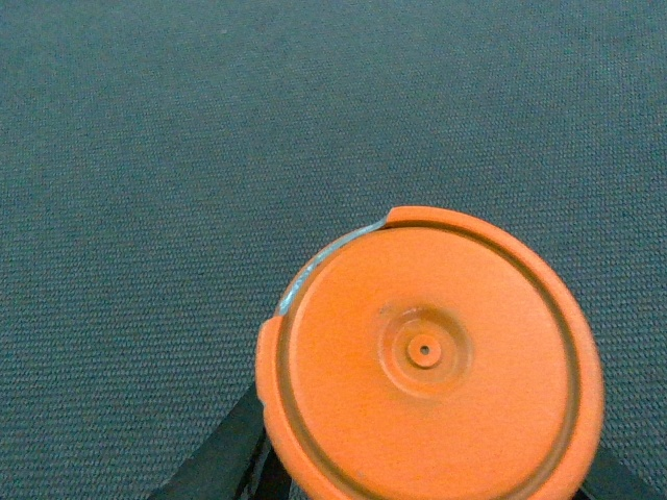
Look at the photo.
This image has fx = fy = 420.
Q: distance camera the orange cap at pixel (429, 355)
A: 0.064 metres
Q: Measure how far the spot at pixel (134, 136) and the orange cap at pixel (429, 355) are from each other.
A: 0.197 metres
Q: How far away from the viewer does the spot at pixel (349, 105) sit?
A: 0.203 metres
Q: Is the spot at pixel (250, 379) more distant from the camera than 0.2 metres?
A: nope
Q: How much distance separates the camera from the spot at pixel (169, 161)?
A: 0.194 metres
Q: Judging from the image, how far is the spot at pixel (169, 161) from the spot at pixel (410, 349)?
A: 0.169 metres
